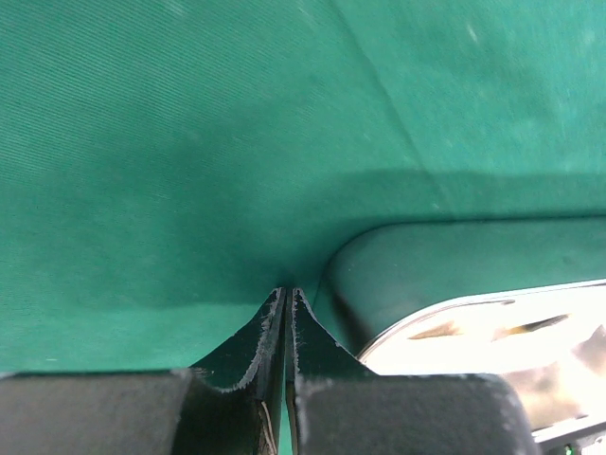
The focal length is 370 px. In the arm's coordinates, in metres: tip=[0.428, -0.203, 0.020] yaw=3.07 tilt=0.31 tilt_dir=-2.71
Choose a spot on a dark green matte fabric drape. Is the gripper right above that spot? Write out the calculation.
Dark green matte fabric drape: at (196, 147)
Where the gripper would land: (287, 288)
Offset right in the picture ≈ -0.024 m
Offset up in the picture ≈ 0.066 m
Picture right, in the arm's axes = (cos(yaw), sin(yaw)) = (cos(3.07), sin(3.07)) = (-0.997, 0.072)
Picture up, in the arm's axes = (-sin(yaw), cos(yaw)) = (-0.072, -0.997)
Move = offset right * picture right + offset up * picture up = -0.024 * (-0.997, 0.072) + 0.066 * (-0.072, -0.997) = (0.019, -0.068) m
Target = tip + move = (0.428, -0.203) + (0.019, -0.068) = (0.447, -0.271) m
Distance to move = sqrt(0.019^2 + (-0.068)^2) = 0.071 m
Lined up (within 0.02 m)? 0.071 >= 0.02, so no
